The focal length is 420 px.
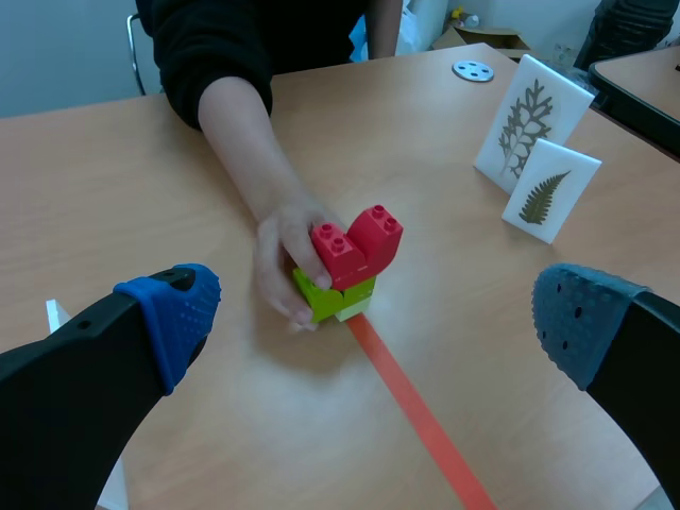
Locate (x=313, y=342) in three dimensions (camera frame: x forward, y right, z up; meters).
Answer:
(0.368, -0.026, -0.069)

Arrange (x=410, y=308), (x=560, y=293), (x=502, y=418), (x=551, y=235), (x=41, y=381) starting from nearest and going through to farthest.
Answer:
(x=41, y=381)
(x=560, y=293)
(x=502, y=418)
(x=410, y=308)
(x=551, y=235)

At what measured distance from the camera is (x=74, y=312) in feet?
1.19

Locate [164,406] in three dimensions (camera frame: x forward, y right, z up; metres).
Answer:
(0.319, -0.138, -0.110)

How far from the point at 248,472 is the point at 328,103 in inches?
19.98

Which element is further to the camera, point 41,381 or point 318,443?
point 318,443

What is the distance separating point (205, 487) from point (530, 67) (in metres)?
0.50

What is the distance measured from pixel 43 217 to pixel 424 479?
17.28 inches

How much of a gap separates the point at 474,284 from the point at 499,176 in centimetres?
18.2

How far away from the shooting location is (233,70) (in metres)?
0.47

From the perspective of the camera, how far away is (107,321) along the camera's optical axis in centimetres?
7.8

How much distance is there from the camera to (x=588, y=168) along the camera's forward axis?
0.41 m

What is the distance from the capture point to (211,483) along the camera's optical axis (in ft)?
0.95

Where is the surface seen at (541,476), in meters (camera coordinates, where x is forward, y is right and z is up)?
(0.316, 0.151, -0.162)

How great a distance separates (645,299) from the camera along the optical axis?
0.08 metres

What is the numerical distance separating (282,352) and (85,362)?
29.3 cm

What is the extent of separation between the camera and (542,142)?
16.76 inches

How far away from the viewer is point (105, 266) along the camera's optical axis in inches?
15.56

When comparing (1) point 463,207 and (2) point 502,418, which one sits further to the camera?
(1) point 463,207

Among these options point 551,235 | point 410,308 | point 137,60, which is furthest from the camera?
point 137,60

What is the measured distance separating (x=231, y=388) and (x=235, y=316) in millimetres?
68

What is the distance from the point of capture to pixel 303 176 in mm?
509

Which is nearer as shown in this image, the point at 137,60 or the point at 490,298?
the point at 490,298
